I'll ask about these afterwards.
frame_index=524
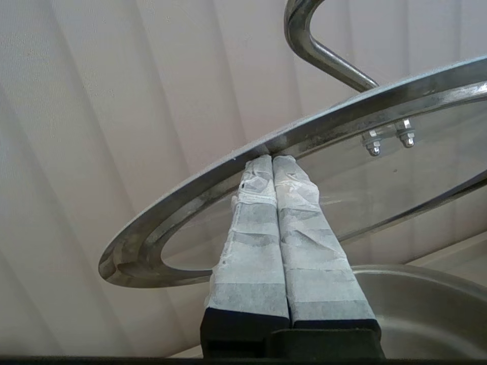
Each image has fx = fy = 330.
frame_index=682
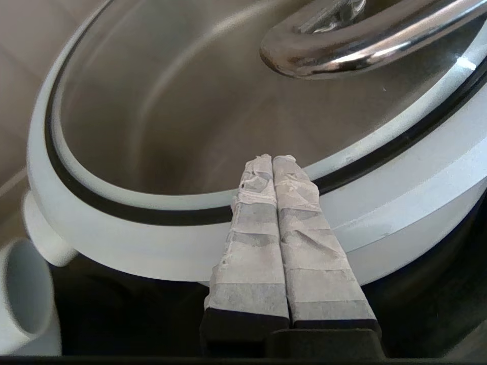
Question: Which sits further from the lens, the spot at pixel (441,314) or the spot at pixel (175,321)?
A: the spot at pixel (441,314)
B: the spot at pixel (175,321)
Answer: B

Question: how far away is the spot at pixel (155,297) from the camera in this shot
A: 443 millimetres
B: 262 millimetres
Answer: B

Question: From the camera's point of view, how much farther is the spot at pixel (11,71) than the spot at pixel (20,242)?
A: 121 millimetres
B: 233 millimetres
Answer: A

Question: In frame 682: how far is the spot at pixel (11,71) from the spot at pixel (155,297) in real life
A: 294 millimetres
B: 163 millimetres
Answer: A

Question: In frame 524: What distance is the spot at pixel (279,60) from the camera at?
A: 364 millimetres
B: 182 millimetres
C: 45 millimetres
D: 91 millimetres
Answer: A

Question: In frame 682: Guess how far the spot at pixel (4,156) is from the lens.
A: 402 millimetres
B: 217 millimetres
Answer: A

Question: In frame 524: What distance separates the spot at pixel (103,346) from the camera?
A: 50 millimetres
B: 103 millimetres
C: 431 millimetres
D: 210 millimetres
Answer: C

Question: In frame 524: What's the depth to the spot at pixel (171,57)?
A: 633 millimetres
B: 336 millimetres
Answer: B

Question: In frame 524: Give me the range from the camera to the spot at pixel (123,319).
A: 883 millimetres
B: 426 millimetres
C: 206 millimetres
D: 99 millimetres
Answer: B

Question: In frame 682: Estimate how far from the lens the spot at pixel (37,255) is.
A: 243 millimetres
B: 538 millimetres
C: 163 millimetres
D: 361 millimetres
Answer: A

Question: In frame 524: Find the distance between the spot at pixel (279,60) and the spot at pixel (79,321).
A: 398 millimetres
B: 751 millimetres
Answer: A

